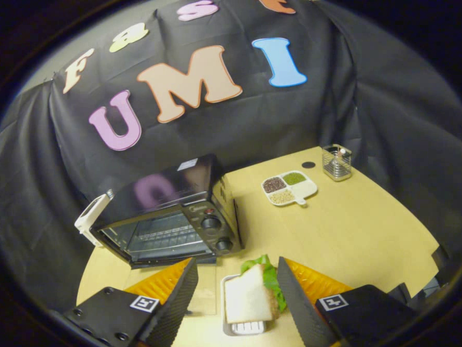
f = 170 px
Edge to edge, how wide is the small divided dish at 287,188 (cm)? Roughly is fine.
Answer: 17 cm
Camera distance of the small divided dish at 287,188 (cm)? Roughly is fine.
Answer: 50 cm
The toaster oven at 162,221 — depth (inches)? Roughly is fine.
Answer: 19 in
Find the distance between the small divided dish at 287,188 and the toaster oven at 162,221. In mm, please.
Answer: 400 mm
